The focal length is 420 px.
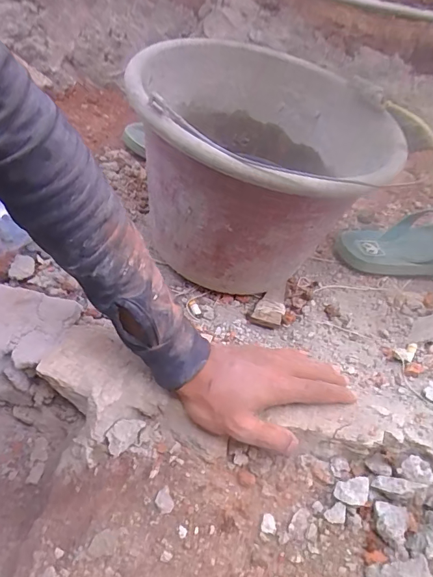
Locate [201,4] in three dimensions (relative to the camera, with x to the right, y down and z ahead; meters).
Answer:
(-0.047, -0.873, 1.290)

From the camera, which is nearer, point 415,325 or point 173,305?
point 173,305

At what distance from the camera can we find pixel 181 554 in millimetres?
327

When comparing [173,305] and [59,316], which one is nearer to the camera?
[173,305]

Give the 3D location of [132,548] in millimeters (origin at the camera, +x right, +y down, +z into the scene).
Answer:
(-66, 206, 332)

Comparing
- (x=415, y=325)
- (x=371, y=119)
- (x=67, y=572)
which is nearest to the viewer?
(x=67, y=572)

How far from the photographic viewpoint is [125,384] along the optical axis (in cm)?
36.9

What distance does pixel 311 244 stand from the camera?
43.3 centimetres

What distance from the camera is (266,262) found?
43.5 centimetres

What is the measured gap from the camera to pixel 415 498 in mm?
362

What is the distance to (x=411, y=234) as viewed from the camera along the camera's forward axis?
61.9cm

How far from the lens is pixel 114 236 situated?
29.5 cm

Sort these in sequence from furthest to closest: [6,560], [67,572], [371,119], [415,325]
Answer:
1. [415,325]
2. [371,119]
3. [6,560]
4. [67,572]

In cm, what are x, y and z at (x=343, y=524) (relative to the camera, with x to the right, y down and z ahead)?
(10.5, 19.5, 34.6)

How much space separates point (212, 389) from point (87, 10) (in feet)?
4.70

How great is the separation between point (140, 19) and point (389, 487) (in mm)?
1442

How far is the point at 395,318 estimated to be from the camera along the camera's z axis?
1.660 feet

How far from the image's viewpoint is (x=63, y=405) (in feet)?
1.34

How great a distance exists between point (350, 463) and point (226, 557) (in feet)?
0.45

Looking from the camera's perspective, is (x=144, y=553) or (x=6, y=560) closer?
(x=144, y=553)

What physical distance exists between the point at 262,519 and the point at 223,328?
0.19 metres

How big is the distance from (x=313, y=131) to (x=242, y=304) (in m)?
0.23

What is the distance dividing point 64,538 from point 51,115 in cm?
31.9
